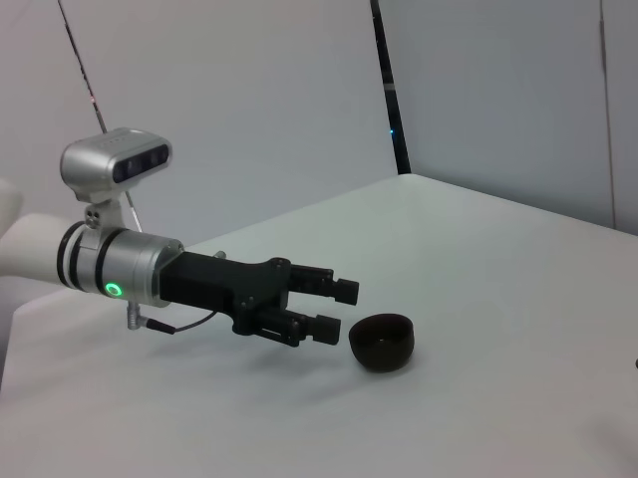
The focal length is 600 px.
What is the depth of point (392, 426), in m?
0.415
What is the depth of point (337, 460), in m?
0.396
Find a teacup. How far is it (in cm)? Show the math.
Location: (384, 341)
Edges: (350, 343), (414, 343)
Apparent span = 414 - 350 = 64 px
Real span ≈ 5.0 cm
Distance = focal length × real span / apparent span = 600 × 5.0 / 64 = 46.9 cm
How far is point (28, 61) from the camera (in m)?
0.718
